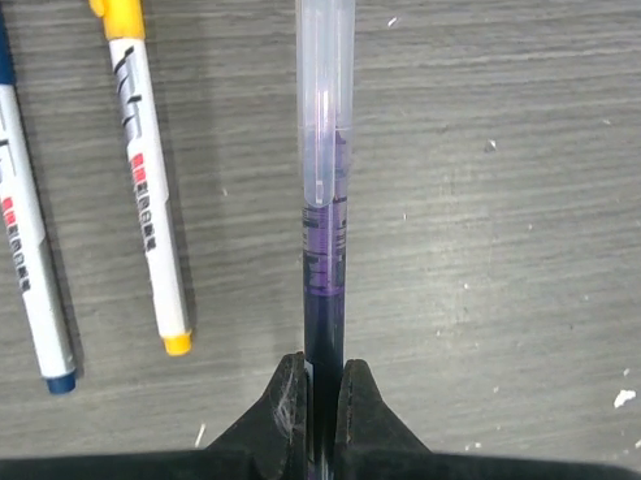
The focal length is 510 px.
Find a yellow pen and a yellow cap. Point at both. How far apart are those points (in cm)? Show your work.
Yellow pen: at (144, 177), depth: about 15.6 cm
Yellow cap: at (126, 12), depth: about 14.2 cm
Difference across the image: about 4.3 cm
Depth difference = 15.6 - 14.2 = 1.4 cm
Distance = sqrt(difference across the image^2 + depth difference^2) = sqrt(4.3^2 + 1.4^2) = 4.5 cm
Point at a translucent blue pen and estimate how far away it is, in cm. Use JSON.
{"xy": [317, 93], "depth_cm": 9.9}
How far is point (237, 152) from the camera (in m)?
0.168
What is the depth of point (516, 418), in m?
0.220
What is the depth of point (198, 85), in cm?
16.0
